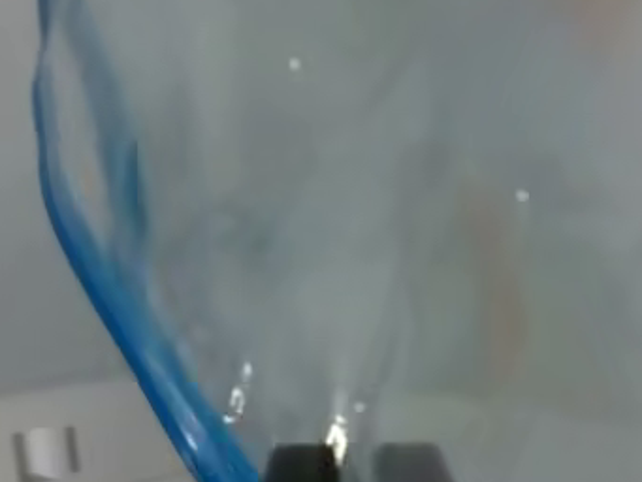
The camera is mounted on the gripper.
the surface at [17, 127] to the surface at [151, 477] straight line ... 1.351 m
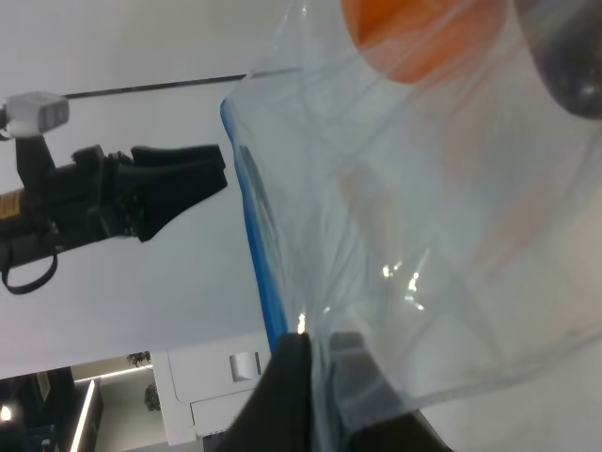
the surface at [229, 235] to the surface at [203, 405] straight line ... 1.431 m
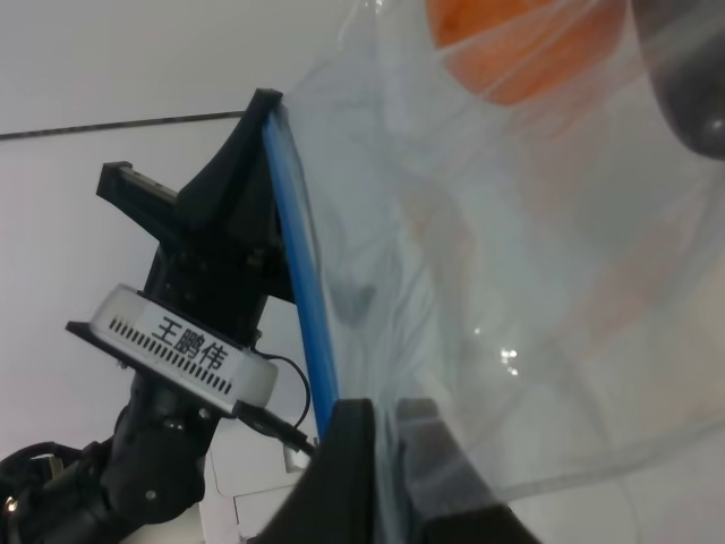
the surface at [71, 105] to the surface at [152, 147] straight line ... 0.083 m
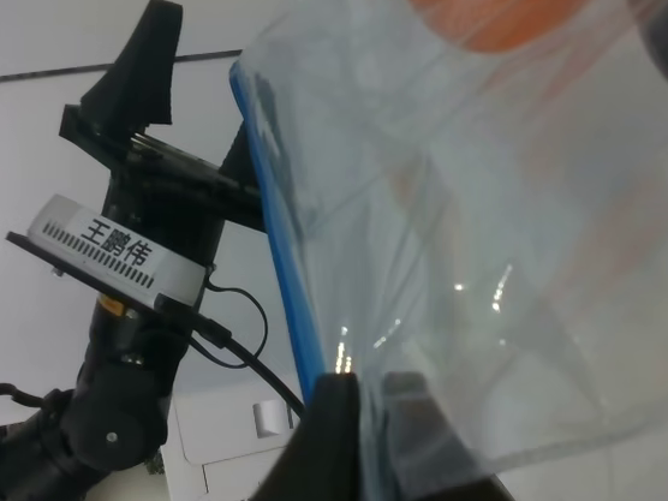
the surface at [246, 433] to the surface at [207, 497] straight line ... 0.251 m
